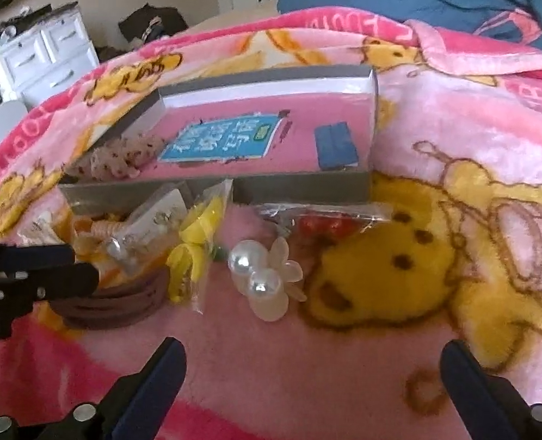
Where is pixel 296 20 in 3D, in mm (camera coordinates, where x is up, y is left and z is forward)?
(394, -38, 574)

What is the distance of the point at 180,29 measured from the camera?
2.015 meters

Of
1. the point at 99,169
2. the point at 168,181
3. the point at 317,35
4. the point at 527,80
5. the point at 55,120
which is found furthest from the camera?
the point at 55,120

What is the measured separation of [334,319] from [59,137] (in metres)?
0.589

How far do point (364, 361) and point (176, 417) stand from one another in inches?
4.00

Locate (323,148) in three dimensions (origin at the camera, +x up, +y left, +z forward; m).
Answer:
(0.056, -0.040, 0.254)

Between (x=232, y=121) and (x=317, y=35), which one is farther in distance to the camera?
(x=317, y=35)

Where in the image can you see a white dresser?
[43, 53]

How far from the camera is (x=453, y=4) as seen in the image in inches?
17.28

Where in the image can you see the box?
(306, 188)

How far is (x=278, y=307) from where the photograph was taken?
0.181 m

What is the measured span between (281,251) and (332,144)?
110 millimetres

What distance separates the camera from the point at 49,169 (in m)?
0.438

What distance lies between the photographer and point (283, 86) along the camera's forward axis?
401 mm

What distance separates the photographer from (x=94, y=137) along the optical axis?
0.457 meters

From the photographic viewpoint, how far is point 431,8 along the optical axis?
451 mm

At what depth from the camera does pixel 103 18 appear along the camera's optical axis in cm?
176.6

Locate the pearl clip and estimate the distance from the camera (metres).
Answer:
(264,278), 0.171 metres

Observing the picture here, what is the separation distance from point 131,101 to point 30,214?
0.284 m

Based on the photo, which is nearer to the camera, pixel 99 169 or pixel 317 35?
pixel 99 169
